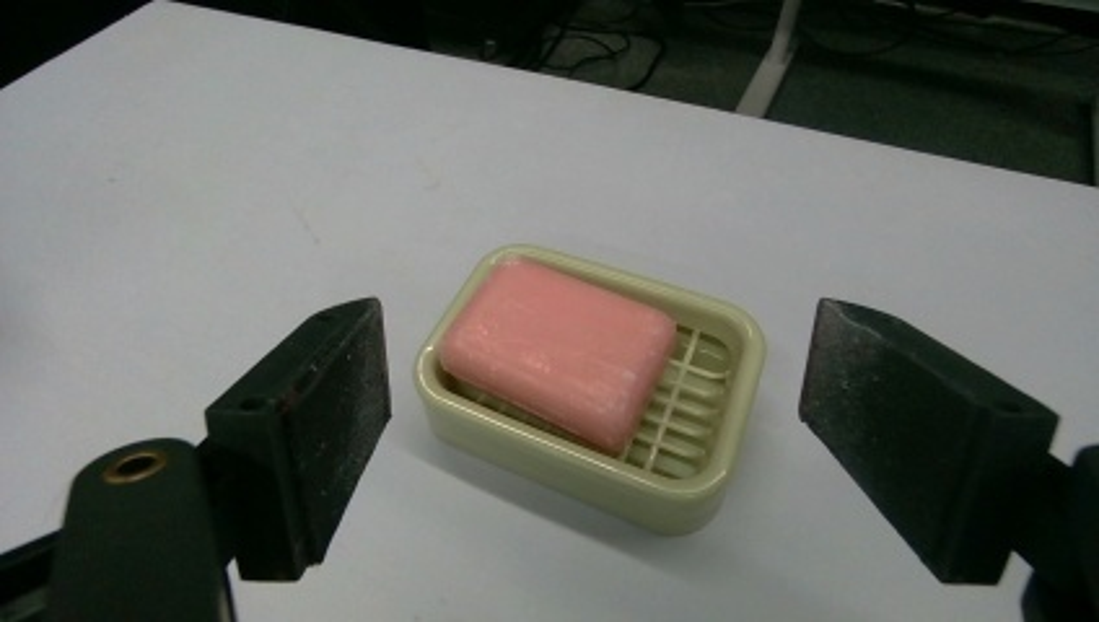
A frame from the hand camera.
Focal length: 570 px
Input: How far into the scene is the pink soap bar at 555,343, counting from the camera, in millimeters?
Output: Approximately 200 millimeters.
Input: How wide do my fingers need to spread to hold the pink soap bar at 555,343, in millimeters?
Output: Approximately 51 millimeters.
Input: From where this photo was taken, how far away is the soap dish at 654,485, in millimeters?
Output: Approximately 181 millimeters.
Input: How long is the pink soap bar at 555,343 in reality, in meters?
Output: Approximately 0.074 meters.
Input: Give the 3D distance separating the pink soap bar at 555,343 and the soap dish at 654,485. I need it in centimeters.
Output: Approximately 5.8 centimeters.
